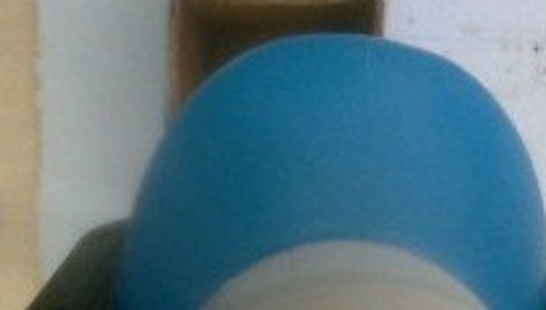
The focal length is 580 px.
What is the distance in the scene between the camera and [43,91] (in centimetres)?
44.9

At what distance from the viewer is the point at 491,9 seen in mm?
440

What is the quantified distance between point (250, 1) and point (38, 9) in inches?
9.41

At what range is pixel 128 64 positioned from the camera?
44.5 centimetres

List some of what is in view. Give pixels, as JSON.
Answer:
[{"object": "bottle", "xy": [332, 194]}]

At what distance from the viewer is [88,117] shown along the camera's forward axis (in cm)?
44.9

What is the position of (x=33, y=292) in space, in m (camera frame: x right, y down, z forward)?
(-0.205, 0.117, 0.471)

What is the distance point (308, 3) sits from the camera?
0.939ft

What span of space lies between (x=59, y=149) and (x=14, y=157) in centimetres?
4.3

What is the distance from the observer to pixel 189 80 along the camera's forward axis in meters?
0.313

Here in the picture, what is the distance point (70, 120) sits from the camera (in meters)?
0.449

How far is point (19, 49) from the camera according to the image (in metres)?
0.454

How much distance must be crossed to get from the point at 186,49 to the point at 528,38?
27.1cm

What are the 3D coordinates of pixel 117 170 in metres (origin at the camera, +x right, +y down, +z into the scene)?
(-0.123, 0.013, 0.451)
